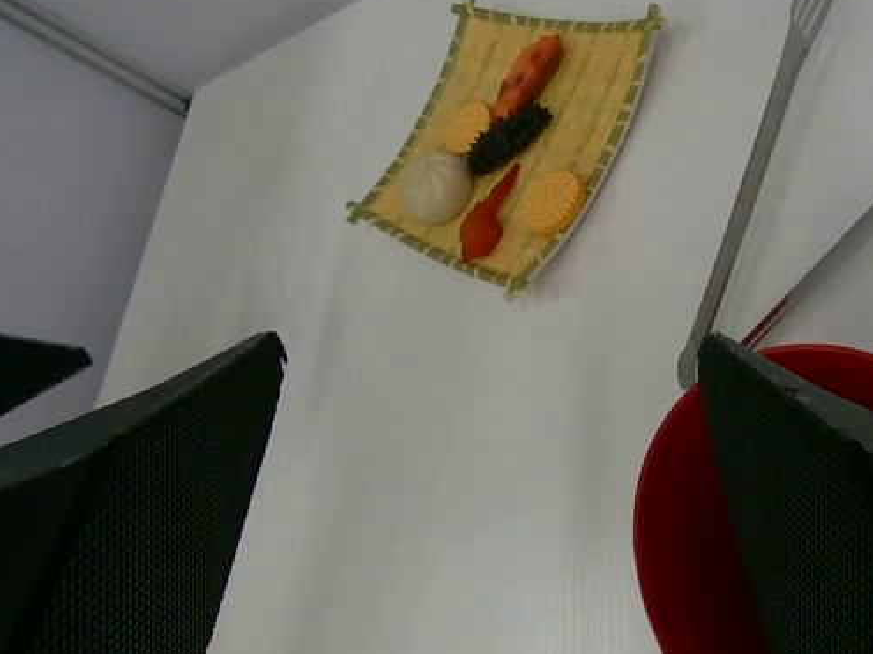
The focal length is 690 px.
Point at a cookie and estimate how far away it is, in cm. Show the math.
Location: (551, 200)
Endpoints: (528, 230), (579, 178)
Size in pixels = √((579 - 528)² + (230 - 178)²) = 73 px
True size ≈ 4.8 cm
Distance from the camera = focal length · true size / size in pixels = 690 · 4.8 / 73 = 45.4 cm
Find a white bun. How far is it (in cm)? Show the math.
Location: (434, 187)
Endpoints: (425, 155), (447, 223)
Size in pixels = √((447 - 425)² + (223 - 155)²) = 71 px
True size ≈ 5.5 cm
Distance from the camera = focal length · true size / size in pixels = 690 · 5.5 / 71 = 53.5 cm
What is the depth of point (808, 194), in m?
0.378
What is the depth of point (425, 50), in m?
0.659
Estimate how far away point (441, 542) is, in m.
0.437
